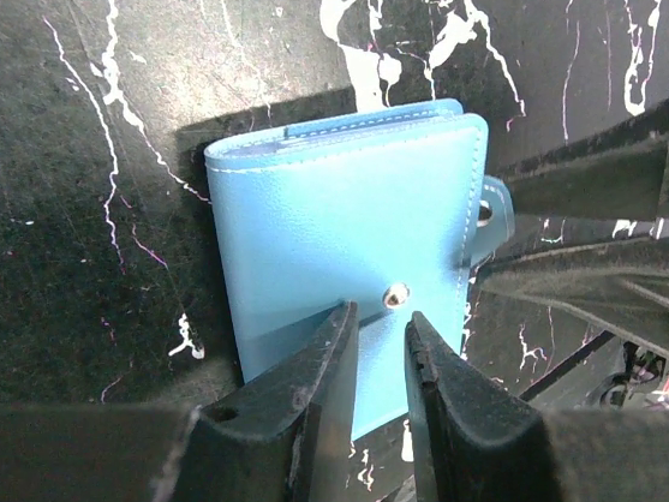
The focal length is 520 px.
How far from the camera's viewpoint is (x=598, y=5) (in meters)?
0.179

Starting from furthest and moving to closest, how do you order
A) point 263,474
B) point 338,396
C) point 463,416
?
point 338,396
point 463,416
point 263,474

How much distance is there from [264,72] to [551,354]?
22.1 cm

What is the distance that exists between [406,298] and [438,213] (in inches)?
1.12

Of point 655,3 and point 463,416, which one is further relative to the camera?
point 655,3

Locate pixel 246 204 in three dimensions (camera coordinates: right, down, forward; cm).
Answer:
(-1.9, -1.0, 11.9)

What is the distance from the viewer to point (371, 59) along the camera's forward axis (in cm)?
13.9

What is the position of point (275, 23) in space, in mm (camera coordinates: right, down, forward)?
(-13, -53, 122)

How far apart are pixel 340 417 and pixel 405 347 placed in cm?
4.0

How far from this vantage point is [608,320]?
0.489 feet

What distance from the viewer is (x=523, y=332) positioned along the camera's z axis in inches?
9.58

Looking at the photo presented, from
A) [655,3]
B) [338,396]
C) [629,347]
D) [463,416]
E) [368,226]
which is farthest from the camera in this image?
[629,347]

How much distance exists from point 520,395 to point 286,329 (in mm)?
188

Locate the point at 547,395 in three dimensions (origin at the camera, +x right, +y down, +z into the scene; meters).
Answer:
(0.126, 0.086, 0.295)

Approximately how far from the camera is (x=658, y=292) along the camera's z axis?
0.433 ft

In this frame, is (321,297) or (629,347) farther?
(629,347)

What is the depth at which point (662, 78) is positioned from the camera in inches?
8.68

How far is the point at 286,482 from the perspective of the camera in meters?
0.059

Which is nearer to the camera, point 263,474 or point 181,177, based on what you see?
point 263,474

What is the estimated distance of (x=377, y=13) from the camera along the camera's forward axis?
0.135 m

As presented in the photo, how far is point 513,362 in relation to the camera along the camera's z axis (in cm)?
25.0

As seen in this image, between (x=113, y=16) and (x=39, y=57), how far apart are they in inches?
0.62
